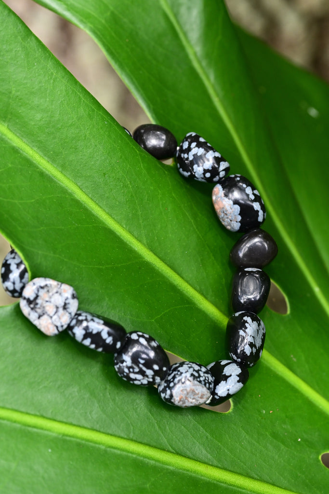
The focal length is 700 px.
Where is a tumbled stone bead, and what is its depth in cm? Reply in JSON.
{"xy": [97, 332], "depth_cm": 16.7}
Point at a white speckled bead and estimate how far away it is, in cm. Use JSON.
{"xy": [48, 305], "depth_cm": 16.7}
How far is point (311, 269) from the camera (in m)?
0.217
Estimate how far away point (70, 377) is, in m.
0.168
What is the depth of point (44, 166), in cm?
16.9
